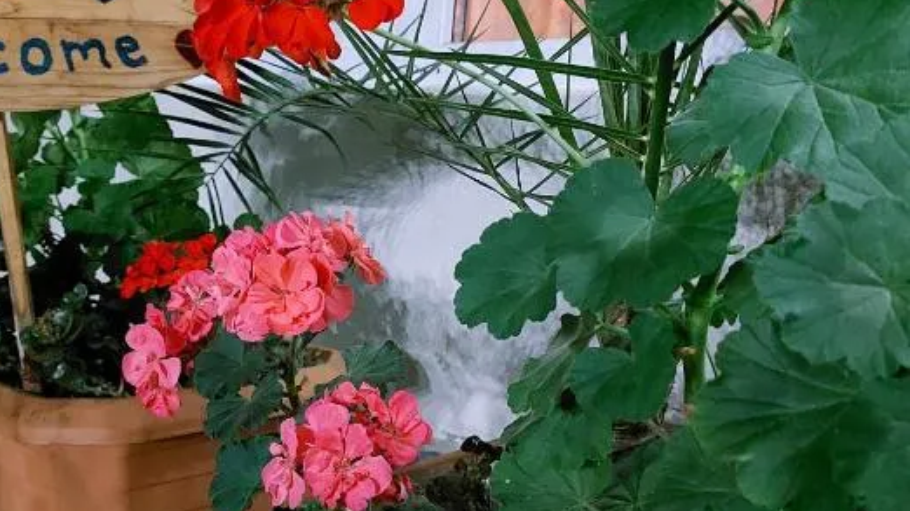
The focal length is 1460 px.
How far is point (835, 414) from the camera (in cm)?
66.9
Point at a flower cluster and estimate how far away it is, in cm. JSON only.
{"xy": [248, 297], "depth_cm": 93.4}
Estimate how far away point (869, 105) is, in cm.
70.4
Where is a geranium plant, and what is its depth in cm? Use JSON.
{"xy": [265, 391], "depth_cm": 100.9}
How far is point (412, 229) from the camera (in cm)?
153.2
